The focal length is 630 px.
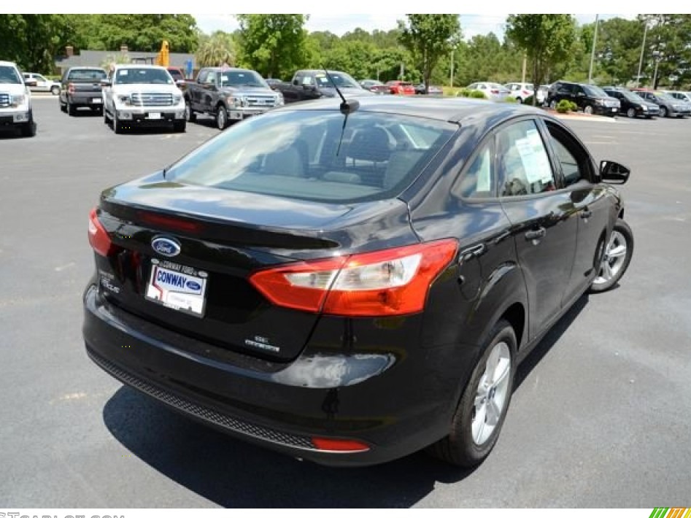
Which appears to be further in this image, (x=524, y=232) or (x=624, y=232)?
(x=624, y=232)

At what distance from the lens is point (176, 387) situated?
8.51ft

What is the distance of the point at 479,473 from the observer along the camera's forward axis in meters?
2.96

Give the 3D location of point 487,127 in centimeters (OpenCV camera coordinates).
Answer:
(72, -67, 320)

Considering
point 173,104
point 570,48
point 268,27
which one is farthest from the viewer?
point 268,27

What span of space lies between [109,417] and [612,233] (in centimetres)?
416

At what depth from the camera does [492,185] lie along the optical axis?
309 centimetres

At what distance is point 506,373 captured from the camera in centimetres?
312

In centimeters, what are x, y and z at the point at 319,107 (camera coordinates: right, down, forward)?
(-15, -88, 369)

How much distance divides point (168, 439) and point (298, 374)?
4.03 feet

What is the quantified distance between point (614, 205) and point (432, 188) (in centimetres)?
286

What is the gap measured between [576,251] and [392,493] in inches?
81.7

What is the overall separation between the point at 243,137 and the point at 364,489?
6.58 ft

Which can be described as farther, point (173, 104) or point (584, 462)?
point (173, 104)

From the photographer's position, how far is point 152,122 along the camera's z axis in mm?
17846

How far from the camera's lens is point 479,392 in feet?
9.51

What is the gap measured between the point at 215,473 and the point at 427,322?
1.30 metres

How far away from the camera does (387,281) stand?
2274 millimetres

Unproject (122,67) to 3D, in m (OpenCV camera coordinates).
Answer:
(-6.62, -5.68, 18.78)

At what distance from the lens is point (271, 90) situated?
1928 centimetres

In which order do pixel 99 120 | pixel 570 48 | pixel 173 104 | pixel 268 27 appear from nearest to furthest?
1. pixel 173 104
2. pixel 99 120
3. pixel 570 48
4. pixel 268 27

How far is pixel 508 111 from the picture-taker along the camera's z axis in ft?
11.6
